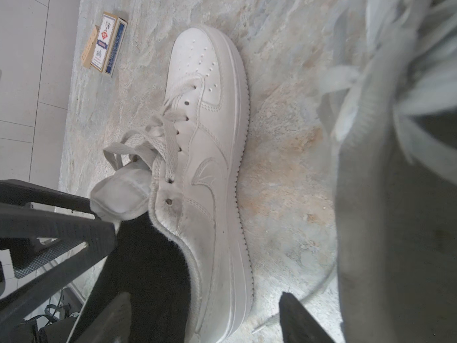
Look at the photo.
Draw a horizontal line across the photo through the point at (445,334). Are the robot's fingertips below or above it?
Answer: In the photo, the robot's fingertips are above the point at (445,334).
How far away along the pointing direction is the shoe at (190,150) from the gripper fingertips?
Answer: Roughly 10.9 cm.
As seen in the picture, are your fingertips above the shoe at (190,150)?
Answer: No.
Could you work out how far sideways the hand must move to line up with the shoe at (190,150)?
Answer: Looks like 1.2 cm left.
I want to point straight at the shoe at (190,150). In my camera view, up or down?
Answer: Up in the wrist-cam view.
